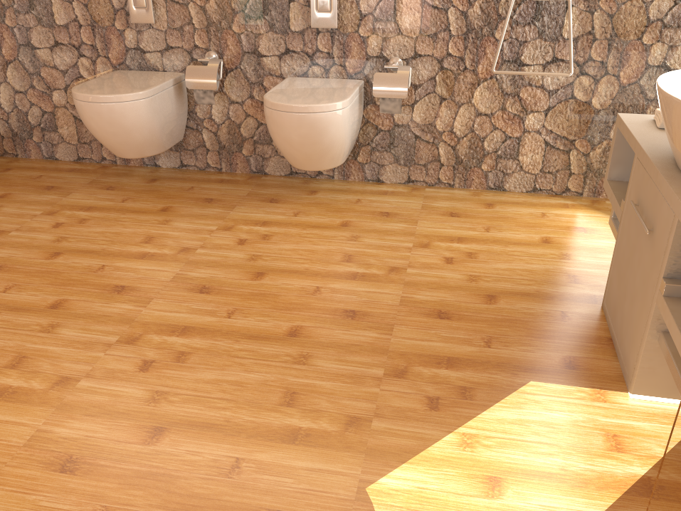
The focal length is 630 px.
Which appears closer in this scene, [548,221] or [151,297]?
[151,297]

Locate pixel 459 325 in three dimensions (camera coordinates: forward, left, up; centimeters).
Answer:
(202, -38, -22)

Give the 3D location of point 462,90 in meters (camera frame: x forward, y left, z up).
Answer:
(2.84, -0.55, 0.74)

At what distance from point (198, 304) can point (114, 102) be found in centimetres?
108

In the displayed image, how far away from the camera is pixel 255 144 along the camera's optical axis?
3161 millimetres

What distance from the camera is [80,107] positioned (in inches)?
107

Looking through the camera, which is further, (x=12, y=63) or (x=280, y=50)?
(x=12, y=63)

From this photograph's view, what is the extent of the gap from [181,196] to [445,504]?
6.75ft

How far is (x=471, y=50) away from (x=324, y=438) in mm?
1896

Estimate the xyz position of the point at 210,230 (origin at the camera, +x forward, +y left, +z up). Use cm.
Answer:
(266, 55, 10)

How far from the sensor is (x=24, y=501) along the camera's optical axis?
141cm

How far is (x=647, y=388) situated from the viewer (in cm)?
168

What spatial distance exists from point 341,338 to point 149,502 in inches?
30.1

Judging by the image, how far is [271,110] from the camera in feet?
8.43

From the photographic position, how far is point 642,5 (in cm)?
255

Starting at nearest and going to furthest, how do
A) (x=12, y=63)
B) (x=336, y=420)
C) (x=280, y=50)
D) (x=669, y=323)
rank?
(x=669, y=323) < (x=336, y=420) < (x=280, y=50) < (x=12, y=63)

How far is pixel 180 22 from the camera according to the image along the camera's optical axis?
2958 millimetres

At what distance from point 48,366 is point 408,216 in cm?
157

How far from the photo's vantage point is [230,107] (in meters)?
3.10

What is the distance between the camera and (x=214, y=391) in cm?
174

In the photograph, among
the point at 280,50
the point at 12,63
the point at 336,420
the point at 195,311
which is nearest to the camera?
the point at 336,420

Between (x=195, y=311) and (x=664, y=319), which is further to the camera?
(x=195, y=311)

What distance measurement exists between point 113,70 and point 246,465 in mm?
2347
